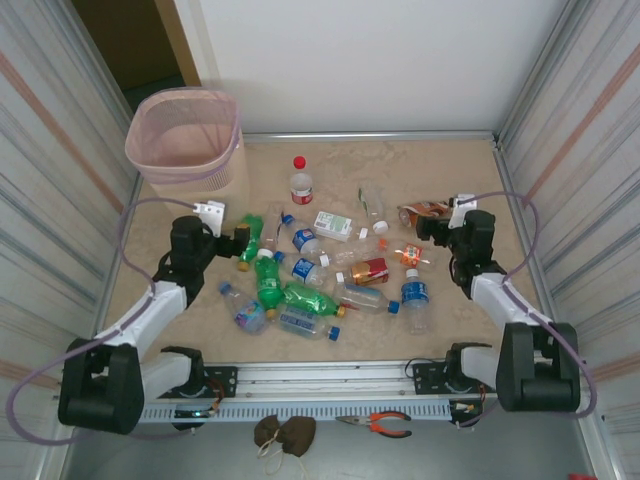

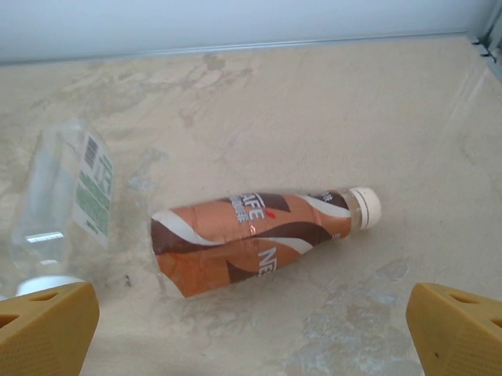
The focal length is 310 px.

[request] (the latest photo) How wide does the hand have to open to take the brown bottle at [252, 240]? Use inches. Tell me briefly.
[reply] Just about 2.0 in.
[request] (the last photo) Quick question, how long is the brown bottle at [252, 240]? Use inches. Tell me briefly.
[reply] Roughly 6.3 in.
